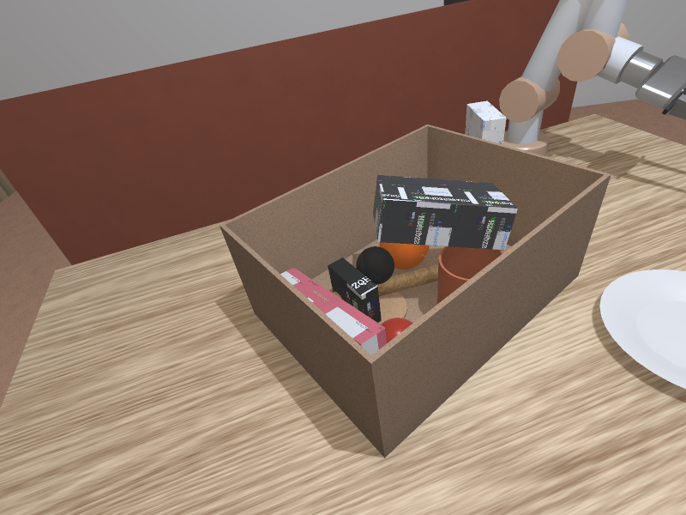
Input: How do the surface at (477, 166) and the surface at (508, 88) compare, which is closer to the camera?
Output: surface at (477, 166)
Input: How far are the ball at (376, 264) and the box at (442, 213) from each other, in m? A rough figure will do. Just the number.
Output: 0.12
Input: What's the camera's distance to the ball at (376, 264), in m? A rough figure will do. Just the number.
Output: 0.56
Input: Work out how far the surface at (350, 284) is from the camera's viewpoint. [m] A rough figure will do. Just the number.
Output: 0.53
